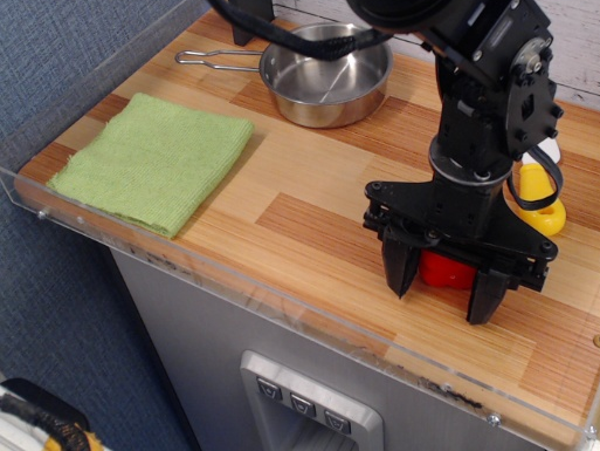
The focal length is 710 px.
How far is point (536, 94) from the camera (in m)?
0.293
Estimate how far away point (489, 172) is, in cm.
32.5
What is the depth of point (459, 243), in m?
0.376
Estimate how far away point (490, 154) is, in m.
0.315
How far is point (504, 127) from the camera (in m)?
0.297
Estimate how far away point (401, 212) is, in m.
0.367
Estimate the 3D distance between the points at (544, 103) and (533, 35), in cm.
4.2
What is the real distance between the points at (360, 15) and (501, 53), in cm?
6.2
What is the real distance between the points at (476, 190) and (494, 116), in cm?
3.9
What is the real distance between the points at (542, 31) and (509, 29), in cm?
2.4
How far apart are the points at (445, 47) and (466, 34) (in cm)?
1.0
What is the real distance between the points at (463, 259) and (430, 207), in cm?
4.3
